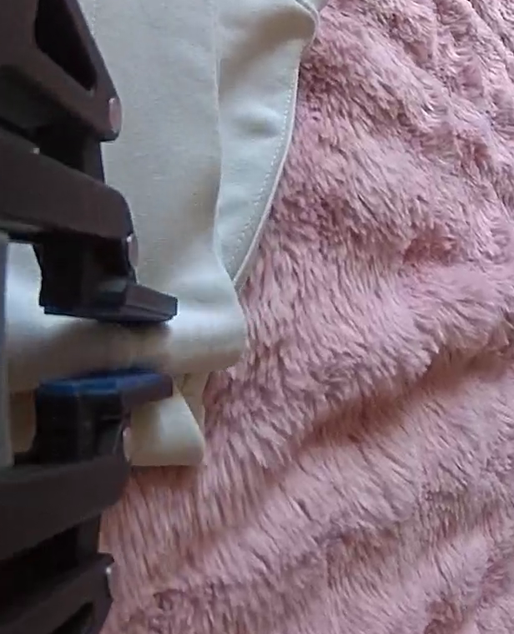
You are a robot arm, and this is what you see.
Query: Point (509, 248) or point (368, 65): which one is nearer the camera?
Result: Point (368, 65)
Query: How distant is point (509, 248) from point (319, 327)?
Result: 21.5 cm
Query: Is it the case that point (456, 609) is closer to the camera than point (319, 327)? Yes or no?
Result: No
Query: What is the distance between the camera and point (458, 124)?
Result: 36.4 cm
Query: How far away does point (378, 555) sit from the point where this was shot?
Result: 24.2 cm
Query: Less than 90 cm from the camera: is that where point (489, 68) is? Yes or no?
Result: Yes
